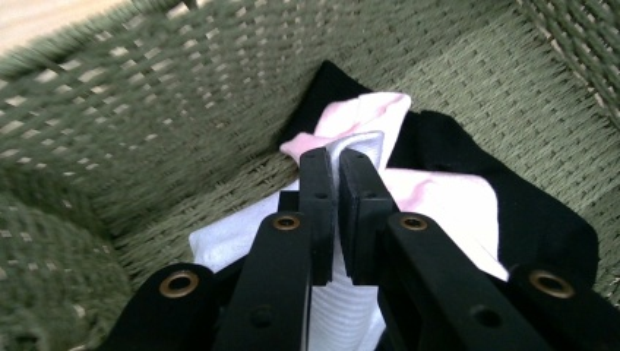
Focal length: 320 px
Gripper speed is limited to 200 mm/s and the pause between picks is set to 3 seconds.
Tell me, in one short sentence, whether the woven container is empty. No, there are pieces of fabric inside it.
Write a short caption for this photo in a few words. Gripper reaching into a laundry basket
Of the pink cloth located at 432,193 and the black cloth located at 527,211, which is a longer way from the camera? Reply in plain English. The farther one is the black cloth.
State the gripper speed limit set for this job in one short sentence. The gripper speed limit is 200 mm/s.
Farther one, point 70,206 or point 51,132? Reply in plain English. Point 70,206 is more distant.
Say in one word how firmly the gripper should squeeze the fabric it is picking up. Gently
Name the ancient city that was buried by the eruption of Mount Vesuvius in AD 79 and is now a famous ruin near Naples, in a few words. Pompeii, in Italy
